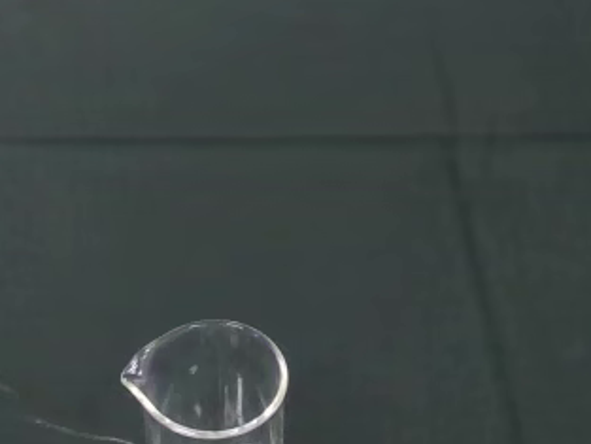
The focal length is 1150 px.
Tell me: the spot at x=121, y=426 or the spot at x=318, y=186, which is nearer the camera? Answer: the spot at x=121, y=426
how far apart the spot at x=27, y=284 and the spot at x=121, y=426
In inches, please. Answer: around 5 inches
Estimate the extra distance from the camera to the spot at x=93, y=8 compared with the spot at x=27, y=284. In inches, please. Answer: around 9 inches
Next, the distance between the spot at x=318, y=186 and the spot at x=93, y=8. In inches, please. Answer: around 11 inches
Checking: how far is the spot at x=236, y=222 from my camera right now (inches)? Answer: around 29 inches
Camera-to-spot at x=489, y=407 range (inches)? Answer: around 25 inches
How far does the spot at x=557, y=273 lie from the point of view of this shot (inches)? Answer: around 28 inches
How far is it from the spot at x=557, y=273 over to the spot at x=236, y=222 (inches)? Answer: around 8 inches
